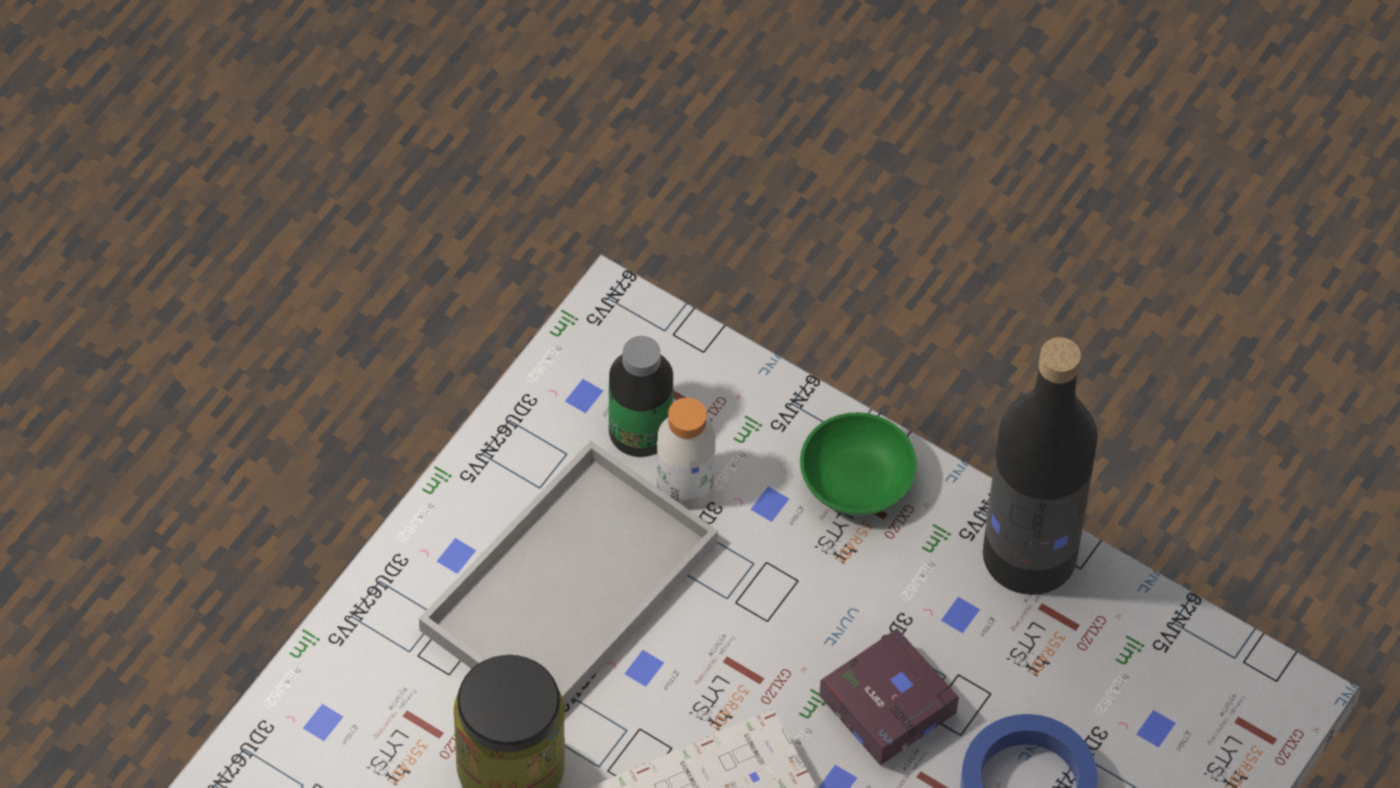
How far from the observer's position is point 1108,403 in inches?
193.67

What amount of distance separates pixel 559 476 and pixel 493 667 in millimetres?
246

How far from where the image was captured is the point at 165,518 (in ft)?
15.845

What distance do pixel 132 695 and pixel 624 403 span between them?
3.321 feet

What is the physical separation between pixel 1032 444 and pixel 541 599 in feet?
1.405

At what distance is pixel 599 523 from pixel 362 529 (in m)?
0.948

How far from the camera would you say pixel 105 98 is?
5091 millimetres

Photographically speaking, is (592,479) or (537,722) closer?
(537,722)

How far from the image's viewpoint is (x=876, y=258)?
16.420 ft

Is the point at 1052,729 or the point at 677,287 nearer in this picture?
the point at 1052,729

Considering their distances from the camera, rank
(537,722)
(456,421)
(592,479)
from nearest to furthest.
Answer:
(537,722), (592,479), (456,421)

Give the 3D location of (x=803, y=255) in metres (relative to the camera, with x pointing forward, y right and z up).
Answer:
(5.005, 0.106, 0.142)

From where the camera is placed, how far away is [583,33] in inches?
202.56

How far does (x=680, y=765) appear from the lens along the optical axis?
3.768m

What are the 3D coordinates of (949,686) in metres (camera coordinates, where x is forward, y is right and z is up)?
(3.846, 0.196, -0.230)

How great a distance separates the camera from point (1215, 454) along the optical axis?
16.044 feet

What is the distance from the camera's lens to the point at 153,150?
505.8 cm
